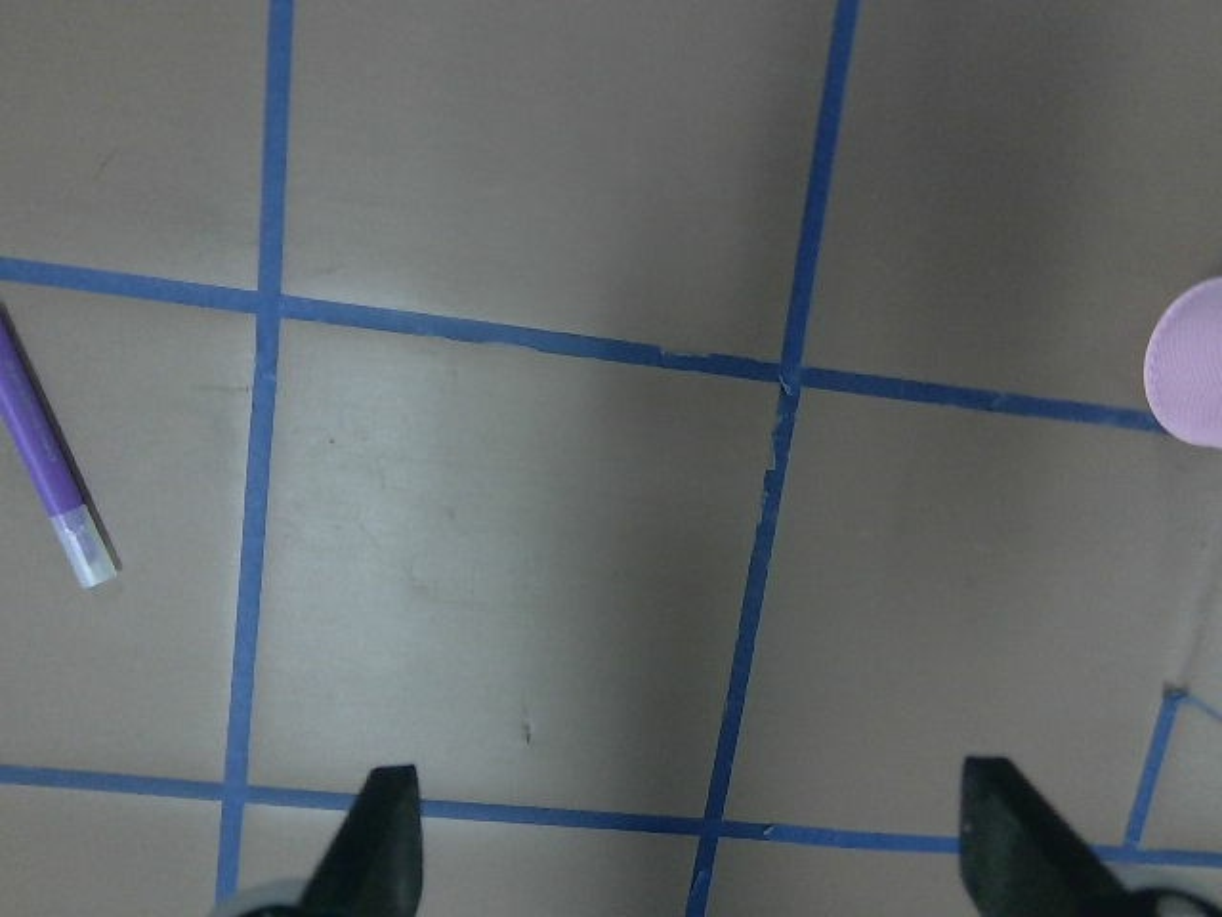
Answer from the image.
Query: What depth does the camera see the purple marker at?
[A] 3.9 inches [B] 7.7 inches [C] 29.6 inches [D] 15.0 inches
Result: [D] 15.0 inches
